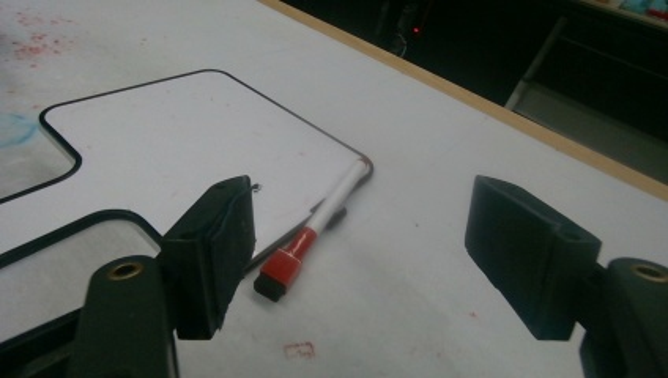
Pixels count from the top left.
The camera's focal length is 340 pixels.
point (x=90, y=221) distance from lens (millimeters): 186
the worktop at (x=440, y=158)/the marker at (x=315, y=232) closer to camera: marker
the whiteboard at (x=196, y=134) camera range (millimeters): 261
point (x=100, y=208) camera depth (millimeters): 194
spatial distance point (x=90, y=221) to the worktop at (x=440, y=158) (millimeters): 265
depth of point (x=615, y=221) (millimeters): 292
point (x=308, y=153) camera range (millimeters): 271
